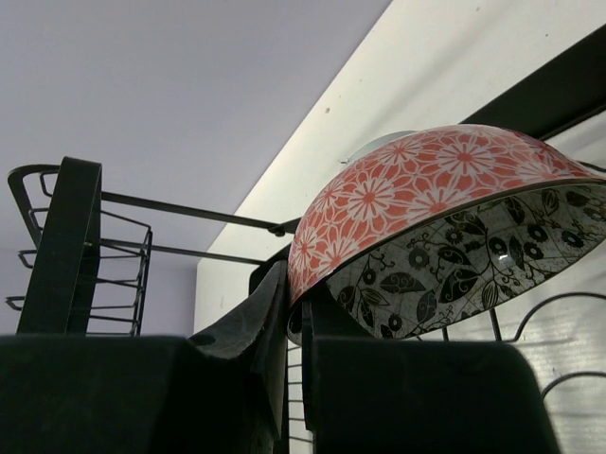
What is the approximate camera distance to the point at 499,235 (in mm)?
171

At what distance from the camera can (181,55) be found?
0.439 metres

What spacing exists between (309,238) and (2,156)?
0.673 metres

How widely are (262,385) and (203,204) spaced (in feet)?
2.373

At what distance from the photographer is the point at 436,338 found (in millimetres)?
246

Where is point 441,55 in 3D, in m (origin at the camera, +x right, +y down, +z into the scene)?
(0.112, -0.145, 0.315)

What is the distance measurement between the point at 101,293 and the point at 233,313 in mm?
998

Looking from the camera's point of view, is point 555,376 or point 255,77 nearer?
point 555,376

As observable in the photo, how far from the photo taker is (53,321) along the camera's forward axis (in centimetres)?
16.4

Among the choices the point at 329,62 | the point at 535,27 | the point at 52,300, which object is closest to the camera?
the point at 52,300

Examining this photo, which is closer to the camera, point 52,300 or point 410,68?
point 52,300

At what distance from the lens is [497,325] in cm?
20.8

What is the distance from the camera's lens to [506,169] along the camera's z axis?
0.095 meters

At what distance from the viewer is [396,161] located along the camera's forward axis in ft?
0.361

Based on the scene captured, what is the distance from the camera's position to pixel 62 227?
0.180 m

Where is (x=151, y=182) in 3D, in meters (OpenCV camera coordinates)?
(-0.288, -0.078, 0.669)

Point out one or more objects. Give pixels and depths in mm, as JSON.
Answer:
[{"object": "red-flowered bowl", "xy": [426, 203], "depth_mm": 94}]

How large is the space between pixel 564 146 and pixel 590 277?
2.81 inches
